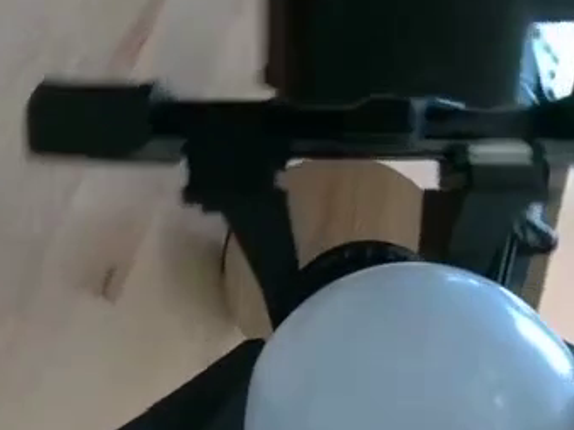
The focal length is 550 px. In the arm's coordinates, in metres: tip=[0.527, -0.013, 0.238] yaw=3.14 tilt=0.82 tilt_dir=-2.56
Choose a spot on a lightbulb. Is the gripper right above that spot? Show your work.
Lightbulb: at (415, 410)
Going straight down, the gripper lands at: (68, 321)
Offset right in the image ≈ -0.024 m (measured in the arm's xy plane; from this camera angle, the point appears right of the landing spot)
Offset up in the image ≈ -0.003 m
Image right, in the arm's axes = (cos(yaw), sin(yaw)) = (cos(3.14), sin(3.14)) = (-1.000, 0.002)
Image up, in the arm's axes = (-sin(yaw), cos(yaw)) = (-0.002, -1.000)
Move = offset right × image right + offset up × image up = -0.024 × (-1.000, 0.002) + (-0.003) × (-0.002, -1.000) = (0.024, 0.003) m
Goal = tip + move = (0.527, -0.013) + (0.024, 0.003) = (0.551, -0.010) m
Length of the move = √(0.024² + 0.003²) = 0.024 m
Lined up (within 0.02 m)? 0.024 ≥ 0.02, so no
